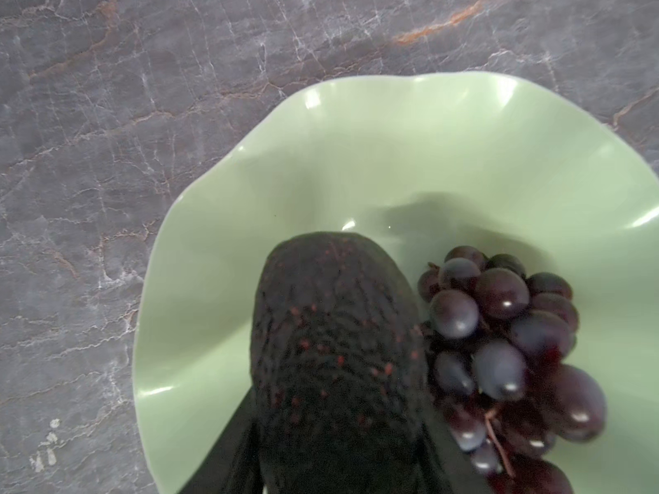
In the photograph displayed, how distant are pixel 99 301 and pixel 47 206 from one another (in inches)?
2.72

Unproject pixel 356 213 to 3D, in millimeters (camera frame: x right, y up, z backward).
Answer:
(15, 18, -155)

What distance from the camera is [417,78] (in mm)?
104

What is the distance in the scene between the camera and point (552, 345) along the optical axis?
95 millimetres

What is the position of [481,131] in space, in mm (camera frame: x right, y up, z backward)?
(64, 45, -116)

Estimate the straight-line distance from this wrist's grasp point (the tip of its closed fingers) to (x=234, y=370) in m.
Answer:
0.07

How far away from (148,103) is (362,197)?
0.15 meters

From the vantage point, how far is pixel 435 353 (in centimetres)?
13.0

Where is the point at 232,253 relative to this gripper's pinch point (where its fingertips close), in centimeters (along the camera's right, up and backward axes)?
(-4.5, 4.7, -3.8)

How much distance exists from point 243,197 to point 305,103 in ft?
0.15

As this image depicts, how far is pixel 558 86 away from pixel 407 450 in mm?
204

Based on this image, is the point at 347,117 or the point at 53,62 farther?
the point at 53,62

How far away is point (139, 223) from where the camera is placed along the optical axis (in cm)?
17.9

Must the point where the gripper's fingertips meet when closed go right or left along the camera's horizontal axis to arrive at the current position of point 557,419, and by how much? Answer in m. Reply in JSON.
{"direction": "right", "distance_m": 0.072}

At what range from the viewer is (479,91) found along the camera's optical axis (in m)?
0.11

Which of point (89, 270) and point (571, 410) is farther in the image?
point (89, 270)

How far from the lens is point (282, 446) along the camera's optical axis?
6.1cm

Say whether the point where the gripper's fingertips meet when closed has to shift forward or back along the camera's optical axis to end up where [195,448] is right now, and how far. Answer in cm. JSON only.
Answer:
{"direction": "forward", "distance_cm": 2.7}

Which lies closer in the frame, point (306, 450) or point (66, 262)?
point (306, 450)

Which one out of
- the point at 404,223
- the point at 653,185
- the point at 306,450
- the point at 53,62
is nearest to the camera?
the point at 306,450

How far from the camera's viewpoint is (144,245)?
0.588ft

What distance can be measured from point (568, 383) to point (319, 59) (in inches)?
7.40

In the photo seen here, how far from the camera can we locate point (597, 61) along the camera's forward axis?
0.531ft

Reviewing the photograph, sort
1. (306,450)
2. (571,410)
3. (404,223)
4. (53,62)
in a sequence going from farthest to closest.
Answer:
(53,62) > (404,223) > (571,410) > (306,450)

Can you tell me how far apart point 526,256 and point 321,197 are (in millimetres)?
108

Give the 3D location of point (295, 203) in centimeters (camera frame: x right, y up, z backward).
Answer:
(-1.7, 2.0, -13.6)

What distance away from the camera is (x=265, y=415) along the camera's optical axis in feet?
0.21
